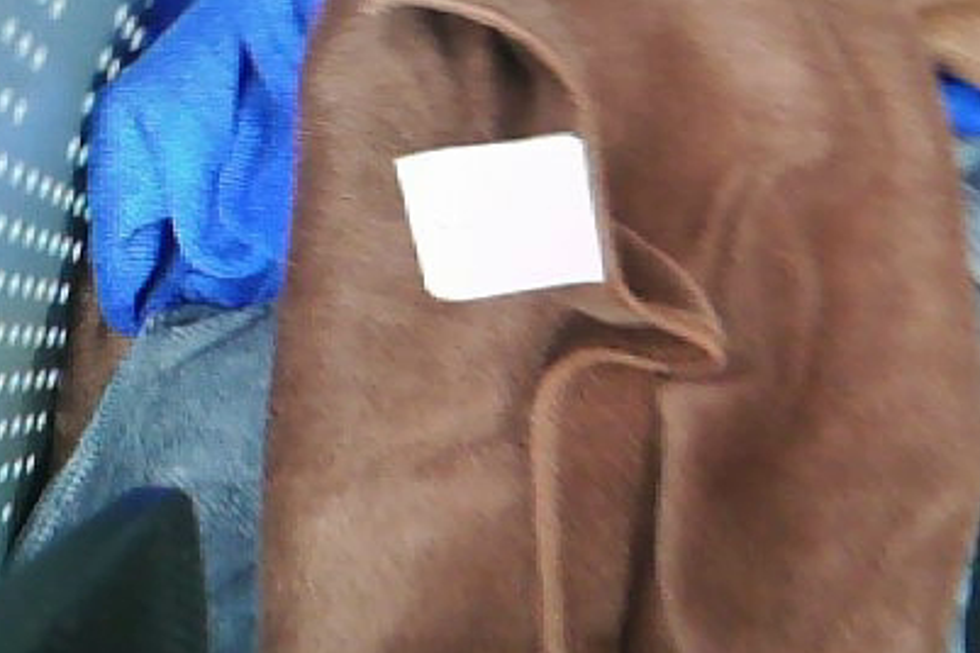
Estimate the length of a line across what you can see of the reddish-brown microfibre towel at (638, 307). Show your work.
Physical size ≈ 15.5 cm
Endpoints: (284, 307), (969, 307)
Size in pixels = 969 - 284 = 685 px
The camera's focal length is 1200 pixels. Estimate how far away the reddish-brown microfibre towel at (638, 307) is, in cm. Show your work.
Distance = focal length * physical size / size in pixels = 1200 * 15.5 / 685 = 27.2 cm
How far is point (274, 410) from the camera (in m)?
0.23
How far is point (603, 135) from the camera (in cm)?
26.7
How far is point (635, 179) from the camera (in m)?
0.27
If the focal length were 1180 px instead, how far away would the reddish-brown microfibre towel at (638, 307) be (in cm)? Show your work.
Distance = focal length * physical size / size in pixels = 1180 * 15.5 / 685 = 26.7 cm
